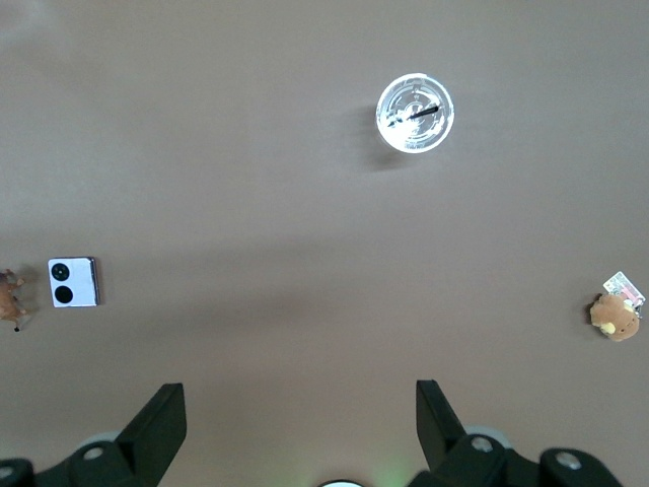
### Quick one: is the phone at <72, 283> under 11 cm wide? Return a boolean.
True

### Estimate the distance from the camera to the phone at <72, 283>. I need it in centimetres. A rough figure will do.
About 67 cm.

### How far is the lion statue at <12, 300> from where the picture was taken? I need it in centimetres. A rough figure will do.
About 68 cm.

